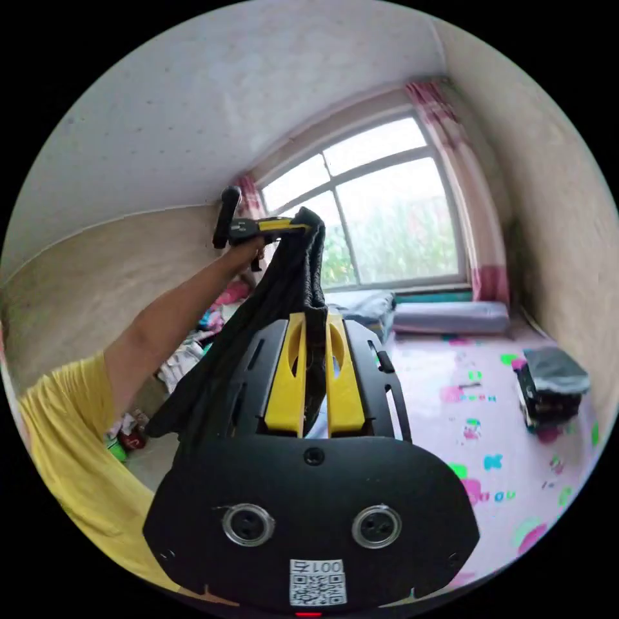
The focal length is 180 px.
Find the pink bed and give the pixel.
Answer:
(490,412)

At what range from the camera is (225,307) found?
2391 millimetres
